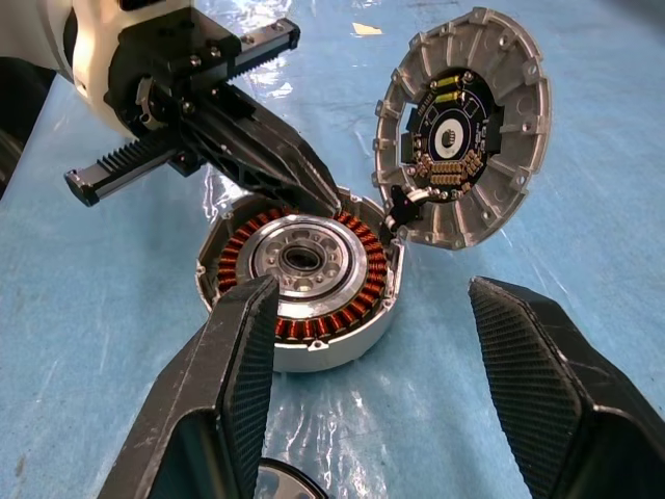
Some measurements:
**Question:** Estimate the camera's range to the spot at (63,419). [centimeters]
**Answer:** Approximately 17.2 cm.

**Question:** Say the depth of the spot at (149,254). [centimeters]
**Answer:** Roughly 22.8 cm.

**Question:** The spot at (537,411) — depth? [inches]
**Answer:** The spot at (537,411) sits about 2.9 in away.

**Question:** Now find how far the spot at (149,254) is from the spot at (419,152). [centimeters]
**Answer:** About 15.4 cm.

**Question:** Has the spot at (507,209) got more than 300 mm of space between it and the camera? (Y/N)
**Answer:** N

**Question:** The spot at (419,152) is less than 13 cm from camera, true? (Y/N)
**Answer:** N

